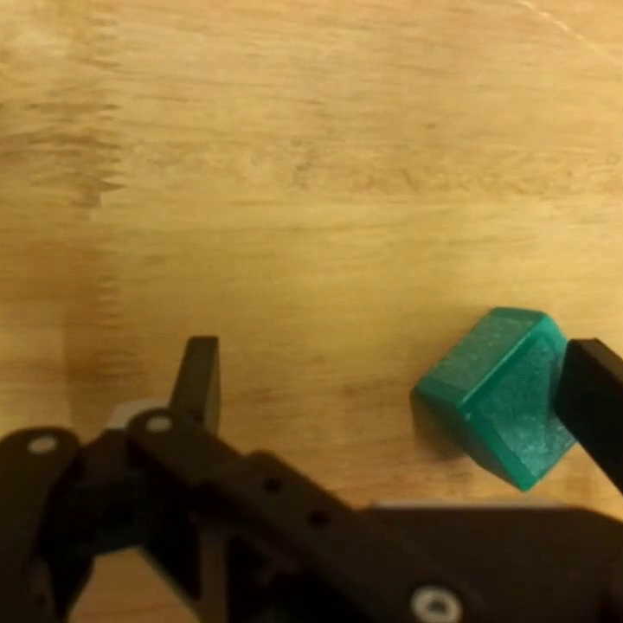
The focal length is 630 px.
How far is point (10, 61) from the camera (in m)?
0.150
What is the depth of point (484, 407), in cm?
16.0
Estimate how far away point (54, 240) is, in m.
0.158
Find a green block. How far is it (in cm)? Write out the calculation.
Location: (485, 390)
Edges: (462, 340), (570, 448)
Span in pixels = √((570 − 462)² + (448 − 340)²) = 153 px
Real span ≈ 3.9 cm
Distance = focal length × real span / span in pixels = 630 × 3.9 / 153 = 16.1 cm
